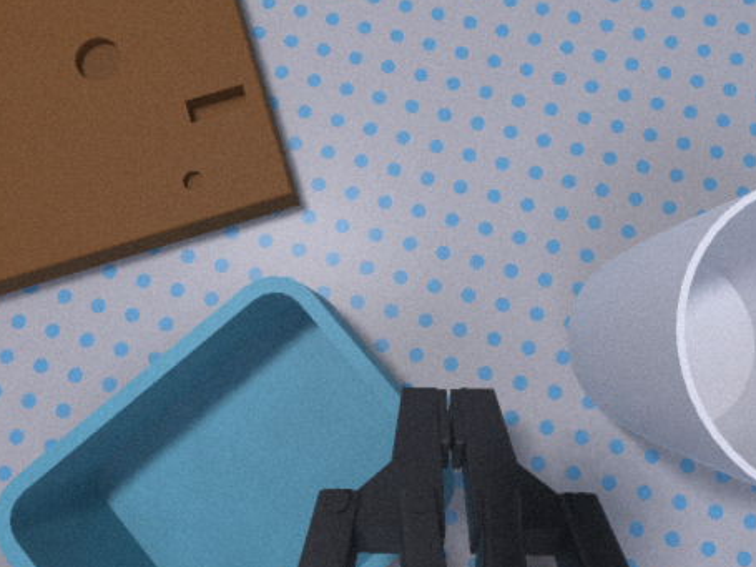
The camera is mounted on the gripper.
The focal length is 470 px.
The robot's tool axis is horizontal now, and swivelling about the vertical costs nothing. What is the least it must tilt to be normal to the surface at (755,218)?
1°
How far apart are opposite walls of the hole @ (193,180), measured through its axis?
0.7 centimeters
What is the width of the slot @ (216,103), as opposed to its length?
0.9 centimeters
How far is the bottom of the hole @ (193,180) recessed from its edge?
0.4 centimeters
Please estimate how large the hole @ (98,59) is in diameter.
1.7 centimeters
